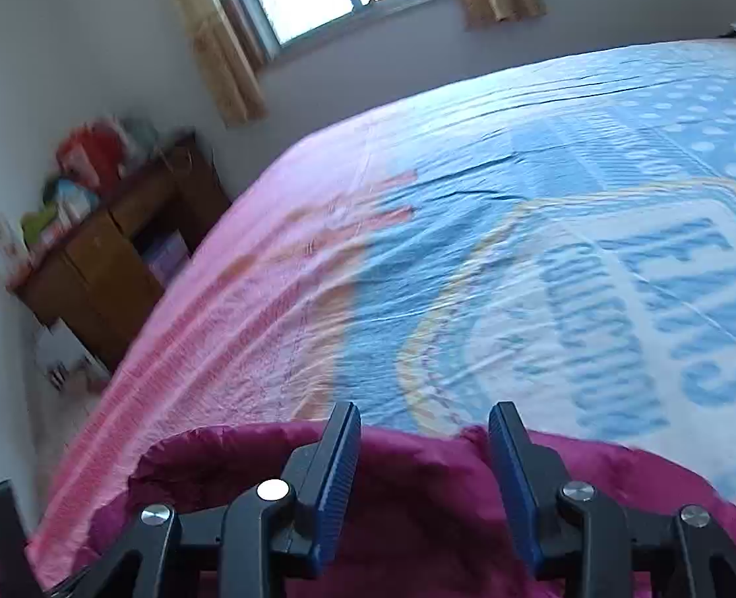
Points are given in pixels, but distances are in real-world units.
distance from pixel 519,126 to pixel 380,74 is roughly 127.6 centimeters
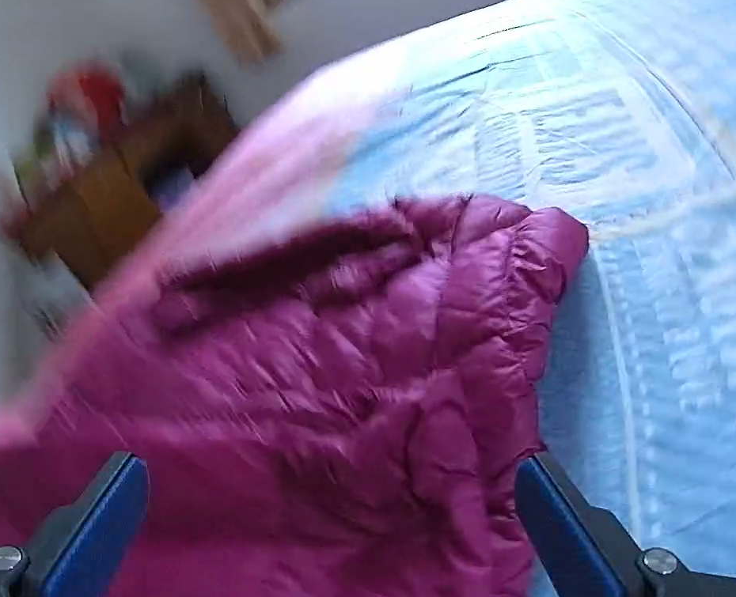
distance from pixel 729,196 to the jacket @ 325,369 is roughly 28.4 centimeters
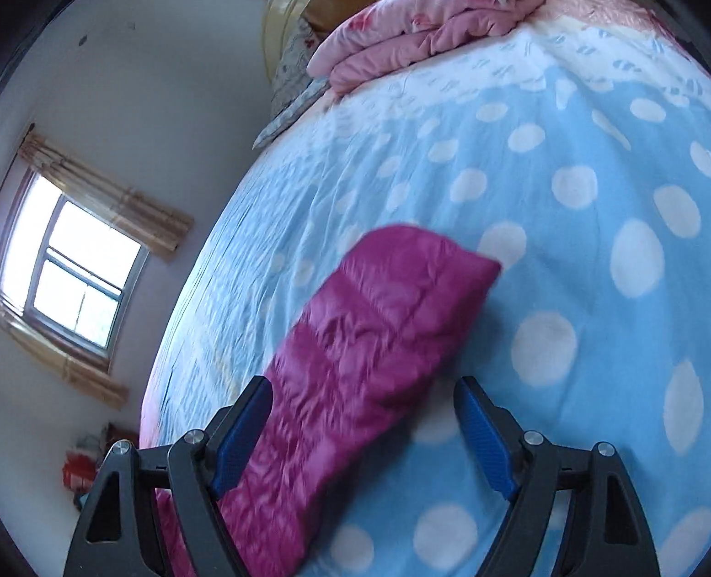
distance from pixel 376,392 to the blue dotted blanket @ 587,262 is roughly 12.0 centimeters
